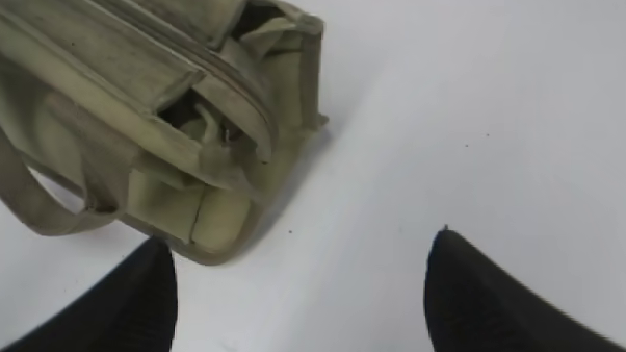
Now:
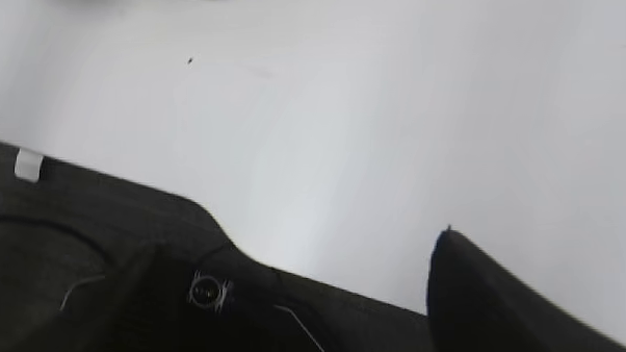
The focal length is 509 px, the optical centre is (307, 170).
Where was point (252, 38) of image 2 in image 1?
[230, 310]
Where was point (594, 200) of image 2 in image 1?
out of view
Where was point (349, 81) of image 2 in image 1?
out of view
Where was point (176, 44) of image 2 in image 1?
hidden
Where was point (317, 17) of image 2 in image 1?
[293, 305]
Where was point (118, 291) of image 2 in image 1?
on the gripper
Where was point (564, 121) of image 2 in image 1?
out of view
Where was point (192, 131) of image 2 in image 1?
out of view
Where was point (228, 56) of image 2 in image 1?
[204, 323]
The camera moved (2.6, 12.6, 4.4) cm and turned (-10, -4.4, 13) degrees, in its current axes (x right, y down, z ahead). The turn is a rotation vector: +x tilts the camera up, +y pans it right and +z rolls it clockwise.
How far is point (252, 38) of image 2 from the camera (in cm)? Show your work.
Same point in image 1: (230, 310)
Lens distortion: small
Without the rotation = (230, 310) rotated by (10, 4.4, -13) degrees = (293, 227)
Parallax in y = 227 - 38 = 189 px
Pixels from centre = 227 - 170 = 57 px
Depth = (focal length * move down - pixels from centre * move ahead) / parallax = (509 * 12.6 - 57 * 4.4) / 189 = (6413.4 - 250.8) / 189 = 6162.6 / 189 = 32.6 cm
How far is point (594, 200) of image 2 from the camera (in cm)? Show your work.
Same point in image 1: out of view, so can't triangulate
Estimated depth: about 28.5 cm
